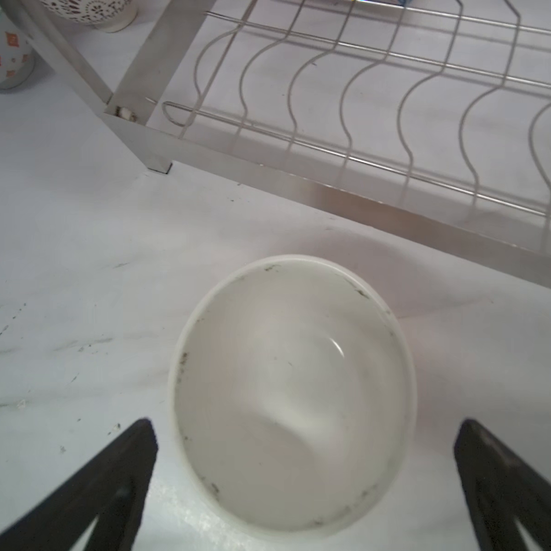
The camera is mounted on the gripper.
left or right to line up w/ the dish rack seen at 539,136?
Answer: right
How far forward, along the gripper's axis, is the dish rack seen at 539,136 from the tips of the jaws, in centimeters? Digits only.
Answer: 16.5
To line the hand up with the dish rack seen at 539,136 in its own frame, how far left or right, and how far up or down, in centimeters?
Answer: 16.9 to the right; 6.3 up
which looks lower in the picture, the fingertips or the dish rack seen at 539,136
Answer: the fingertips
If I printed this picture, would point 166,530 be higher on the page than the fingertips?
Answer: no
